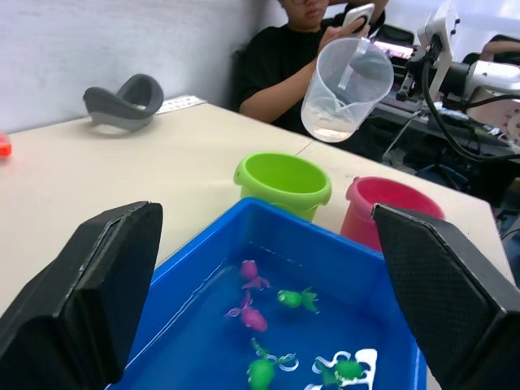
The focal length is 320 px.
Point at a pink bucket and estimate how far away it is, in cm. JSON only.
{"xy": [372, 187], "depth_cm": 38.7}
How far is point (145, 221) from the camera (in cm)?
8.1
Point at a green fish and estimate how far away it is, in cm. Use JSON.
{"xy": [293, 300], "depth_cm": 30.0}
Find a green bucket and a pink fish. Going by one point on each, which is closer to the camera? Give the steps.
Green bucket: pixel (304, 183), depth ≈ 43.3 cm
Pink fish: pixel (248, 270), depth ≈ 32.3 cm
Depths: 32.3 < 43.3
Closer: pink fish
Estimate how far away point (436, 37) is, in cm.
34.5
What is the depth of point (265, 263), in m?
0.345
